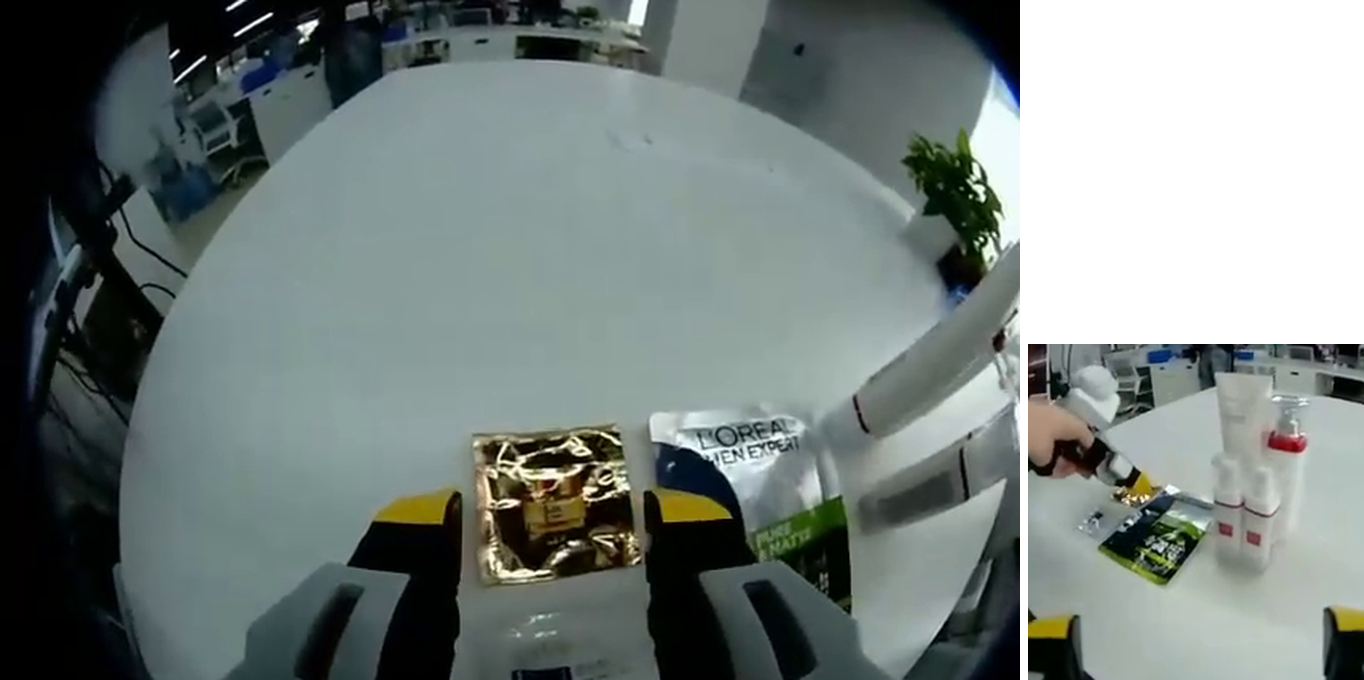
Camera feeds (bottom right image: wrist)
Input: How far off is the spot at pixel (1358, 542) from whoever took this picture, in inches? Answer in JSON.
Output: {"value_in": 10.9}
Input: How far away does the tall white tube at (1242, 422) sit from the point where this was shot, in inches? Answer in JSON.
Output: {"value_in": 9.6}
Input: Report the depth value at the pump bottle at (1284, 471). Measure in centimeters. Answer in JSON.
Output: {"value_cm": 24.0}
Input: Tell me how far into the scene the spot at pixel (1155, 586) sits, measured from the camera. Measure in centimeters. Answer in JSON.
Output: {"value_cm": 26.3}
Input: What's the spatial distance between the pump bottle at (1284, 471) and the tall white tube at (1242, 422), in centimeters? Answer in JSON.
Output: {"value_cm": 6.4}
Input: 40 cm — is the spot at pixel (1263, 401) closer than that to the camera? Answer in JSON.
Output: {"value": true}
